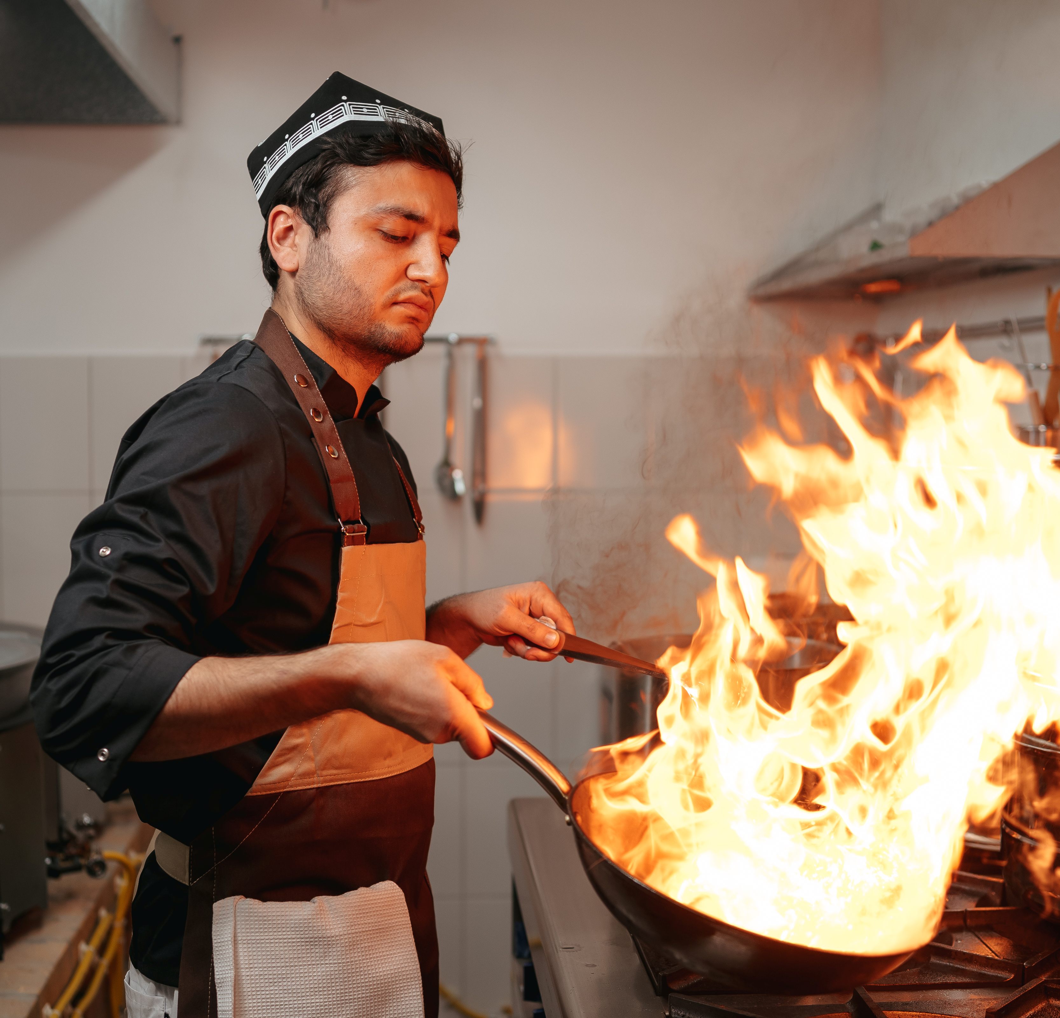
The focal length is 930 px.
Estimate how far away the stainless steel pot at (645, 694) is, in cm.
144.6
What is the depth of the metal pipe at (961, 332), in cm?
183.8
